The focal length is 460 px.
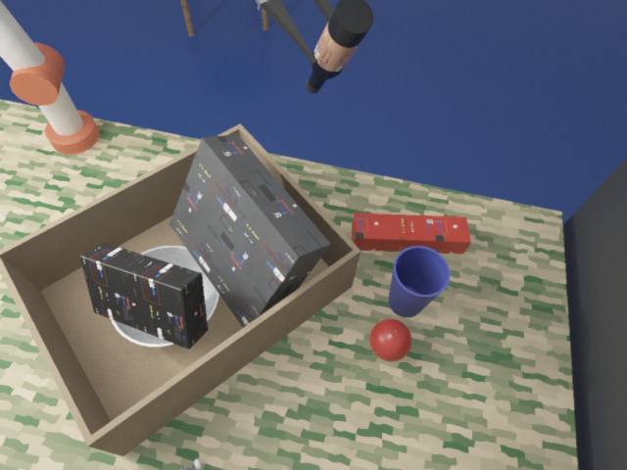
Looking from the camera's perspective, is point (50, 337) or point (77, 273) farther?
point (77, 273)

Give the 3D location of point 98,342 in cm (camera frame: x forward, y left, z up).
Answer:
(67.5, 31.8, -15.9)

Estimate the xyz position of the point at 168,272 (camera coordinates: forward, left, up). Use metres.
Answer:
(0.571, 0.182, -0.047)

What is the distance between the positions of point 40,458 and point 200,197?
1.315 feet

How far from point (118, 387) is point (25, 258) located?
0.736 ft

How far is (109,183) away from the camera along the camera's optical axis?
2.713ft

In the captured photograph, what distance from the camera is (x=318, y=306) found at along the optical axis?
697 mm

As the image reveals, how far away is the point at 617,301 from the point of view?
651mm

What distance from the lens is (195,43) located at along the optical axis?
2.291m

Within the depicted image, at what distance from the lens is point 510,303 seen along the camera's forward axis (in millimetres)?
732

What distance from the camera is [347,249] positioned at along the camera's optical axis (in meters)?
0.650

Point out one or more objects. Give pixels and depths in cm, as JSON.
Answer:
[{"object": "bottle", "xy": [339, 41], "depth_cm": 69.9}, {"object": "box", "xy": [146, 294], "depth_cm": 57.3}]

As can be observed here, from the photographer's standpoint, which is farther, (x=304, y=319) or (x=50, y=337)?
(x=304, y=319)

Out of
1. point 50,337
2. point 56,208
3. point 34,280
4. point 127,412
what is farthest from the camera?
point 56,208

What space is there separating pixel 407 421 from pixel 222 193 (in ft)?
1.324

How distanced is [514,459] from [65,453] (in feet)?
1.964

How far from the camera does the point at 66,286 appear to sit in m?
0.719

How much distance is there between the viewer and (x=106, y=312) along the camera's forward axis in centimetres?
63.1
